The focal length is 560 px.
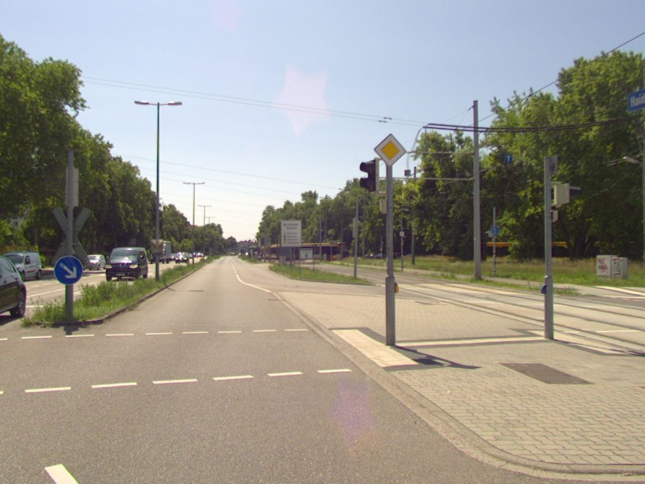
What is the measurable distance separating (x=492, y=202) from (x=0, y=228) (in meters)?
47.9

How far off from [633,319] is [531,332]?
504cm

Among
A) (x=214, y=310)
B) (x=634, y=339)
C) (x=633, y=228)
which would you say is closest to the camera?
(x=634, y=339)

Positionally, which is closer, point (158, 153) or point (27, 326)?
point (27, 326)

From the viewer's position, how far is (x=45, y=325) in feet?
34.9

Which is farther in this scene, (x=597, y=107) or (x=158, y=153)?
(x=597, y=107)

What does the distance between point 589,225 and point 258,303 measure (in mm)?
57199

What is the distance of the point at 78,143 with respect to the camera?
4419cm

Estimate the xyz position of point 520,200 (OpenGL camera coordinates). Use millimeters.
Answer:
(17964, 3777, -53538)

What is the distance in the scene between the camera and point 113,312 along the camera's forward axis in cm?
1176

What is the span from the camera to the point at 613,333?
1257 cm

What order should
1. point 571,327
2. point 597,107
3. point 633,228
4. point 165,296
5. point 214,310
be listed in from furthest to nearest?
point 633,228
point 597,107
point 165,296
point 214,310
point 571,327

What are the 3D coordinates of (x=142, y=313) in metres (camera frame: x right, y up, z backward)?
(-4.50, -1.74, -13.61)

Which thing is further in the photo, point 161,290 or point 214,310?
point 161,290

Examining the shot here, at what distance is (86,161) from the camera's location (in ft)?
148

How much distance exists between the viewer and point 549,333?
11454 mm

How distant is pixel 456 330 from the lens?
1199 centimetres

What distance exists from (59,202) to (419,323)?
46.9 meters

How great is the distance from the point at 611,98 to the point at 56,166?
46.7 meters

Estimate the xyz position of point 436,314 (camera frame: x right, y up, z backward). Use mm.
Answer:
(2967, -1860, -15288)

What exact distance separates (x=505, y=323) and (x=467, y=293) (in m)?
11.4

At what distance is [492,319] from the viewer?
14.4m

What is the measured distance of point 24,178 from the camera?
44477mm
